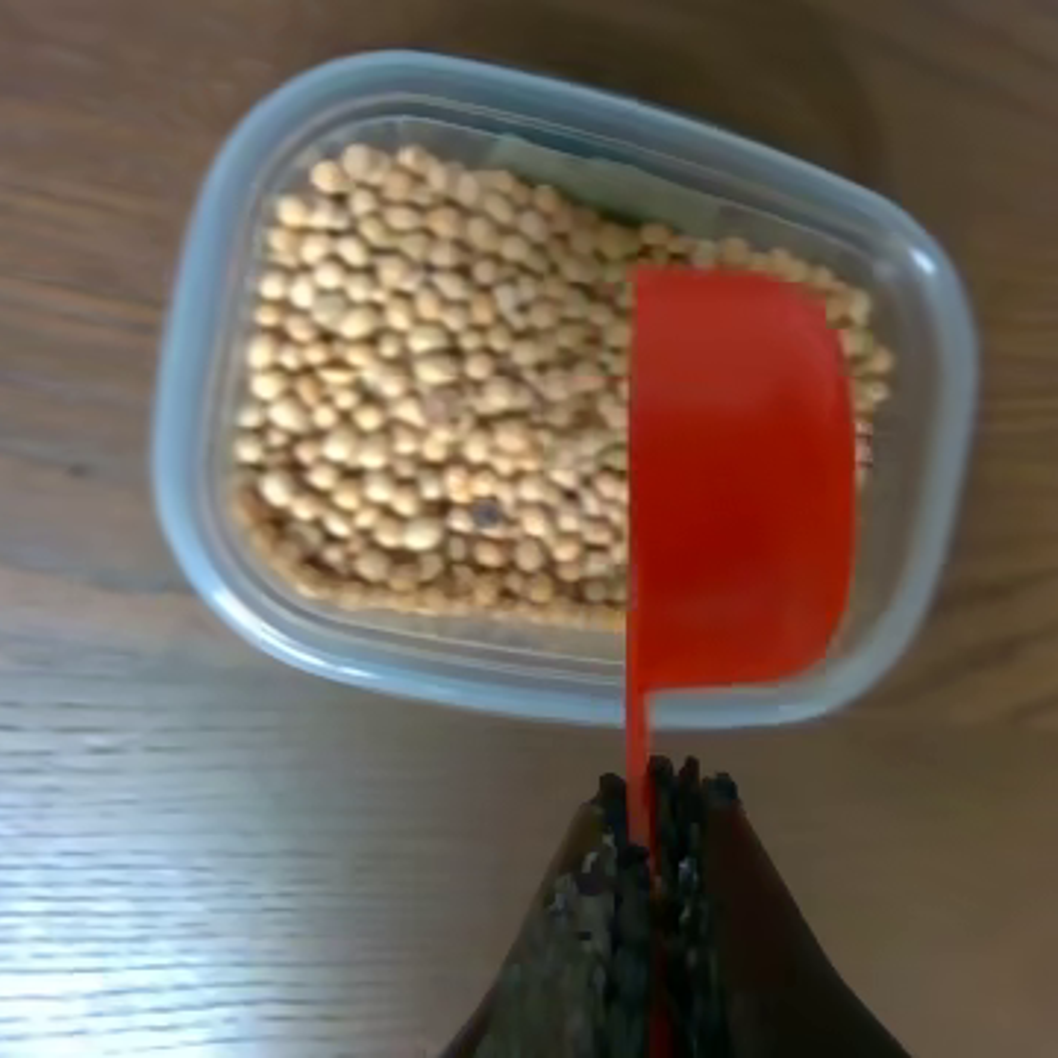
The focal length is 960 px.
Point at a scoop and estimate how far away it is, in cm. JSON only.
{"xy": [739, 368], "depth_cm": 11.4}
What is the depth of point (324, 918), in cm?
25.3
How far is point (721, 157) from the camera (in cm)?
19.1
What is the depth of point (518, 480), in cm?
20.5
